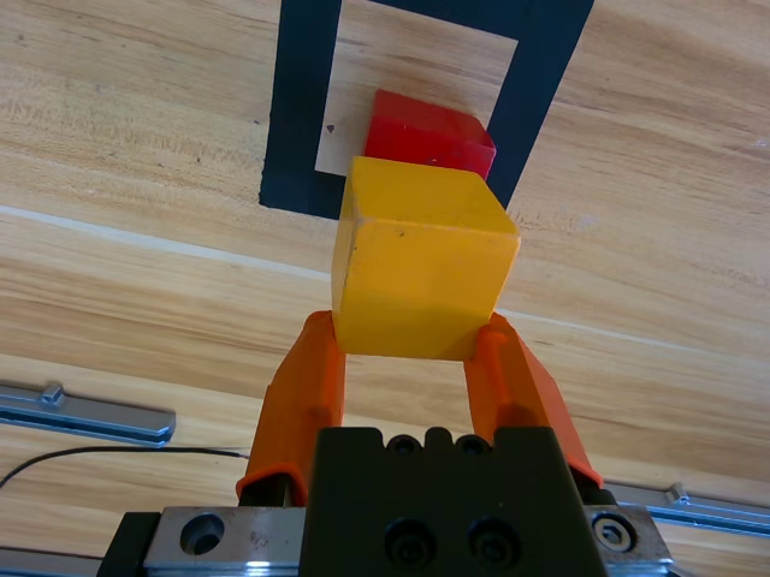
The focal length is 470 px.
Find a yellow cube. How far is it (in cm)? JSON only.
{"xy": [426, 247], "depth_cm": 10.5}
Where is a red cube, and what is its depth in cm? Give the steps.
Position in the image: (413, 131)
Edge pixels: (371, 122), (494, 147)
Apparent size = √((494 − 371)² + (147 − 122)²) = 126 px
Real size ≈ 3.9 cm
Distance = focal length × real size ÷ apparent size = 470 × 3.9 ÷ 126 = 14.5 cm
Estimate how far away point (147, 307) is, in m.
0.231
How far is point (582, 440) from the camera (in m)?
0.285
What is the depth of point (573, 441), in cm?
9.4
